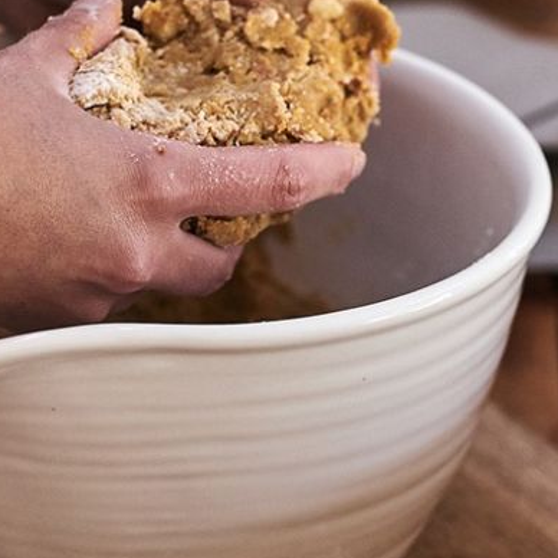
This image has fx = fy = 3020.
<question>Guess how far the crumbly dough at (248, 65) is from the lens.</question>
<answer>Roughly 0.981 metres</answer>
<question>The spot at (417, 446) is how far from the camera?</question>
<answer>Roughly 0.966 metres</answer>
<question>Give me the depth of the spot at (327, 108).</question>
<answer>Roughly 0.975 metres</answer>
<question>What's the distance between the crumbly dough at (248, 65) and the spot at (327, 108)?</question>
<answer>Roughly 0.030 metres</answer>
